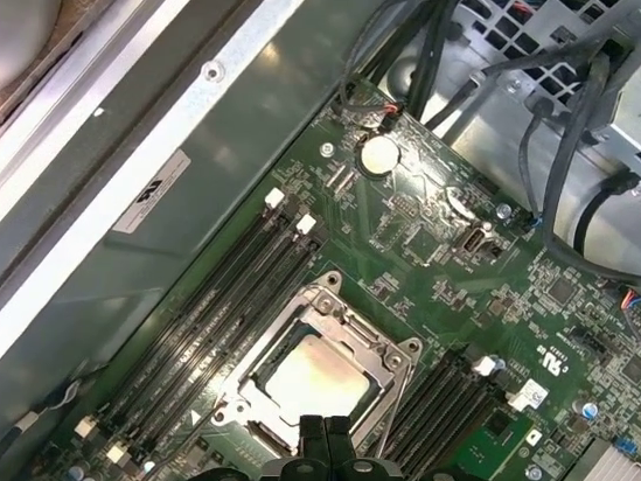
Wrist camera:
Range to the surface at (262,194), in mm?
247 millimetres
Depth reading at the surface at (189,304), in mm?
238 millimetres
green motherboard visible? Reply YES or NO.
YES
